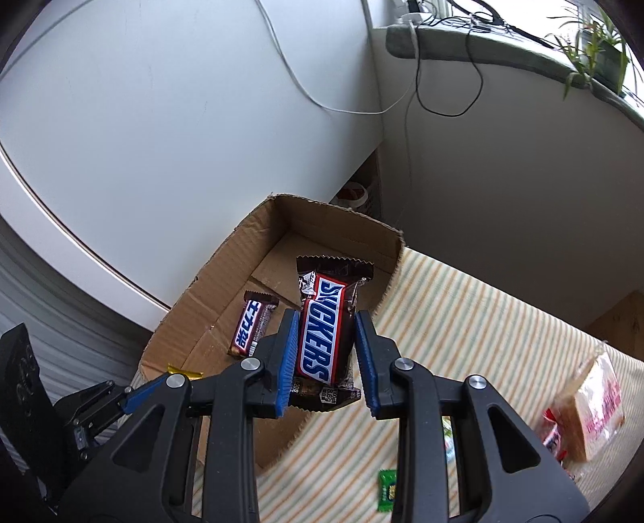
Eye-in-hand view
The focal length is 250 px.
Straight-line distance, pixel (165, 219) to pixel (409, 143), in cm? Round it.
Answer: 55
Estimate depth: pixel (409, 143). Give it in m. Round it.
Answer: 0.54
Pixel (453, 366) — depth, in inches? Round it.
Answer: 7
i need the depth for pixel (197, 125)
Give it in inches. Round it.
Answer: 9
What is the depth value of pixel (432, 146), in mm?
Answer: 507
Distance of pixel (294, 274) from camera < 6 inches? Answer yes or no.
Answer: no
